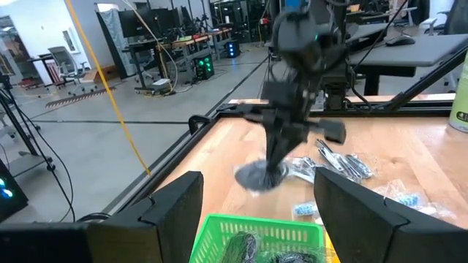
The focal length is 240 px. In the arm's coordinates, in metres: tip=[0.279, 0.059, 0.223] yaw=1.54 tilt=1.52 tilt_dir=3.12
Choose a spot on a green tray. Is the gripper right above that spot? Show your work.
Green tray: pixel (287, 236)
Going straight down, the gripper lands: below the picture
Gap right in the picture ≈ 0.030 m
Gap up in the picture ≈ 0.136 m
Picture right, in the arm's axes = (cos(yaw), sin(yaw)) = (cos(1.54), sin(1.54)) = (0.031, 1.000)
Picture up, in the arm's axes = (-sin(yaw), cos(yaw)) = (-1.000, 0.031)
Move = gap right × picture right + gap up × picture up = 0.030 × (0.031, 1.000) + 0.136 × (-1.000, 0.031) = (-0.135, 0.034) m
New position = tip + move = (0.279, 0.059) + (-0.135, 0.034) = (0.144, 0.093) m
Length of the move = √((-0.135)² + 0.034²) = 0.139 m
Lined up (within 0.02 m)? 0.139 ≥ 0.02, so no
